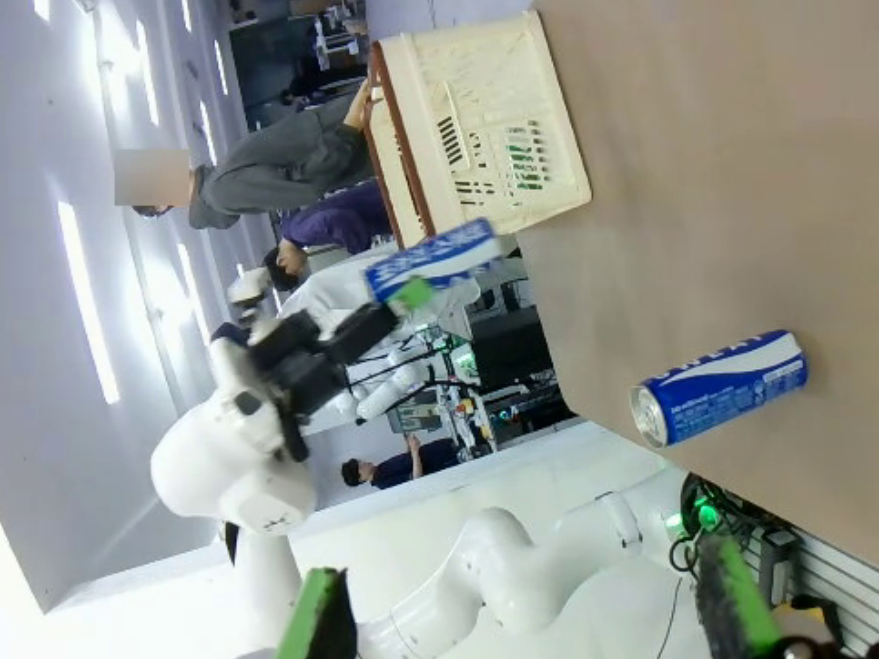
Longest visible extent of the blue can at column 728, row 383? 14.0cm.
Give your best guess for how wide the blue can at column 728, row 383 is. 5.0cm.
